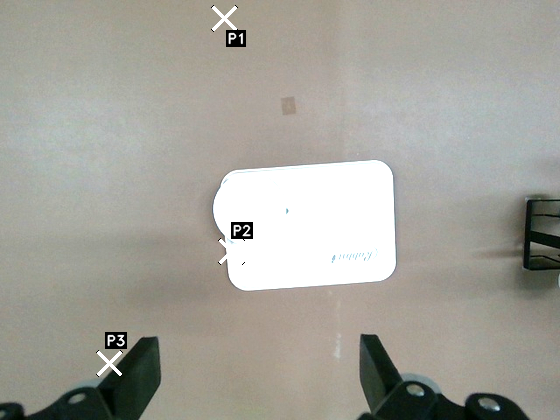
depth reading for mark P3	25.4 in
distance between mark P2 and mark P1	15.9 in
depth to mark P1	22.6 in
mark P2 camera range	24.4 in
